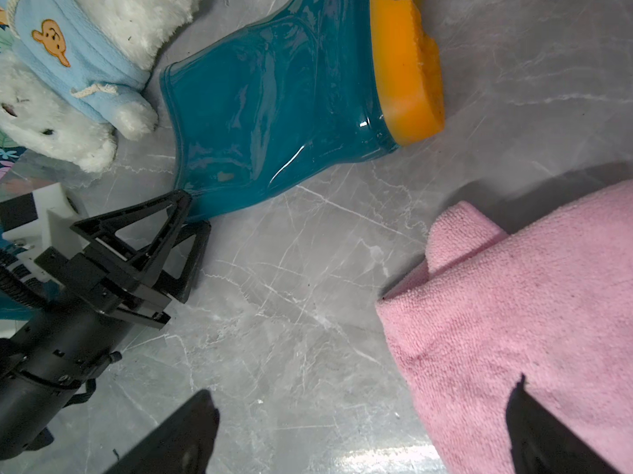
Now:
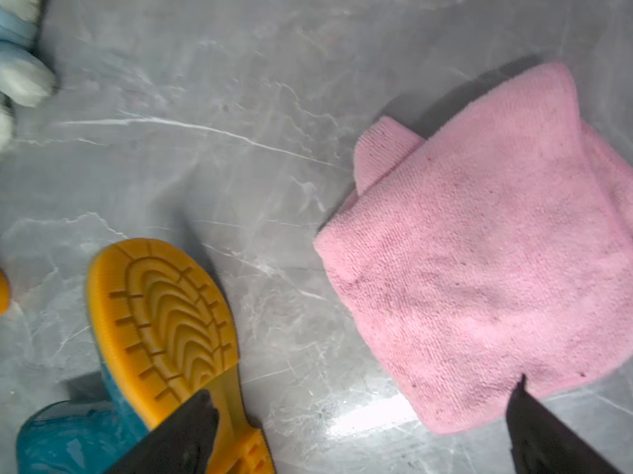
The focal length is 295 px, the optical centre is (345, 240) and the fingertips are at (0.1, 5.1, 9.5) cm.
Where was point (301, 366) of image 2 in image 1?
[347, 425]
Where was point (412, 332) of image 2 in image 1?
[474, 423]
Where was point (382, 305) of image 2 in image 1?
[444, 388]
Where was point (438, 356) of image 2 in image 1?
[501, 455]
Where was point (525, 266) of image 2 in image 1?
[604, 378]
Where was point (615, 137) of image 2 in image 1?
out of view
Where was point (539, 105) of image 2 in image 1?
out of view
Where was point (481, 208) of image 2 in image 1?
[561, 310]
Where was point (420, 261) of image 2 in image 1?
[489, 352]
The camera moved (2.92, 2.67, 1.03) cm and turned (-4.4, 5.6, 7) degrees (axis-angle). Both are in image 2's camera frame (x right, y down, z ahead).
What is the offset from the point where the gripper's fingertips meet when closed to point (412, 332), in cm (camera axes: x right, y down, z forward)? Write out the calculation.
Match in image 1: (474, 423)
Lens distortion: small
Without the rotation = (474, 423) rotated by (4.4, -5.6, -7) degrees = (455, 373)
Shift in x = 455 - 412 = 43 px
Pixels from centre = 455 - 345 = 110 px
Depth = (focal length × move right - pixels from centre × move ahead) / shift = (295 × 2.92 - 110 × 1.03) / 43 = (861.4 - 113.3) / 43 = 748.1 / 43 = 17.4 cm
Right of the camera ≈ 4.0 cm
Down from the camera ≈ 5.1 cm
From the fingertips = (right, down, depth) - fingertips = (4.0, 5.1, 17.4) - (0.1, 5.1, 9.5) = (3.9, 0.0, 7.9) cm
Between the fingers? no
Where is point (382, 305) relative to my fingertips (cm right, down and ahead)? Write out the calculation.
Match in image 1: (444, 388)
Lens distortion: small
Without the rotation = (444, 388) rotated by (4.4, -5.6, -7) degrees = (425, 346)
Shift in x = 425 - 382 = 43 px
Pixels from centre = 425 - 345 = 80 px
Depth = (focal length × move right - pixels from centre × move ahead) / shift = (295 × 2.92 - 80 × 1.03) / 43 = (861.4 - 82.4) / 43 = 779 / 43 = 18.1 cm
Right of the camera ≈ 2.2 cm
Down from the camera ≈ 3.7 cm
From the fingertips = (right, down, depth) - fingertips = (2.2, 3.7, 18.1) - (0.1, 5.1, 9.5) = (2.1, -1.4, 8.6) cm
Between the fingers? no
